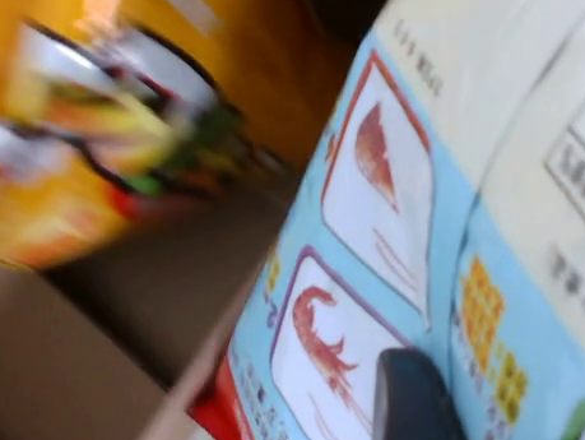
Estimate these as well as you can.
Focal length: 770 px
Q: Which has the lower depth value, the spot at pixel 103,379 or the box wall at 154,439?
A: Between the box wall at 154,439 and the spot at pixel 103,379, the nearer to the camera turns out to be the box wall at 154,439.
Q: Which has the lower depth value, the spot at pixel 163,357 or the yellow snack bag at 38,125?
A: Between the yellow snack bag at 38,125 and the spot at pixel 163,357, the nearer to the camera turns out to be the yellow snack bag at 38,125.
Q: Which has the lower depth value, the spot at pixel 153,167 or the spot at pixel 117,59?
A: Between the spot at pixel 117,59 and the spot at pixel 153,167, the nearer to the camera turns out to be the spot at pixel 117,59.
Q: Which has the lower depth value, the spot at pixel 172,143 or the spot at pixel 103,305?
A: Between the spot at pixel 103,305 and the spot at pixel 172,143, the nearer to the camera turns out to be the spot at pixel 172,143.
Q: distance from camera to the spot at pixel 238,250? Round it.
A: The estimated depth of the spot at pixel 238,250 from the camera is 0.35 meters.
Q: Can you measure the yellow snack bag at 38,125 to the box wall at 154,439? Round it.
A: The yellow snack bag at 38,125 and the box wall at 154,439 sit about 0.11 meters from each other.
